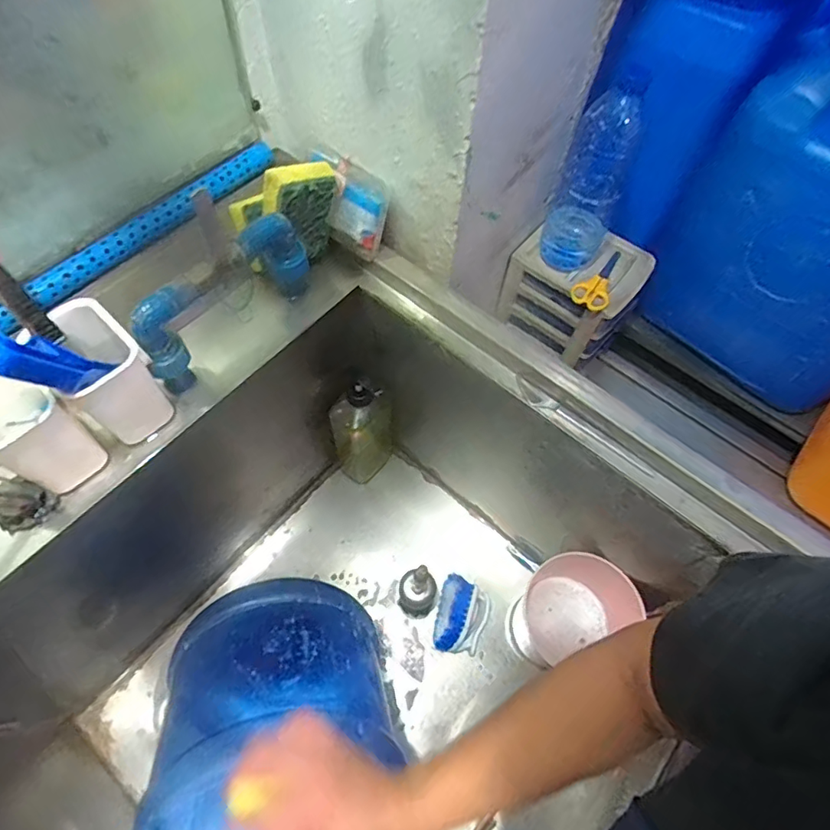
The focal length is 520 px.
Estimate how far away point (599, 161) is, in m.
0.61
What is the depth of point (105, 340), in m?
0.45
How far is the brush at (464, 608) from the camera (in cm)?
80.4
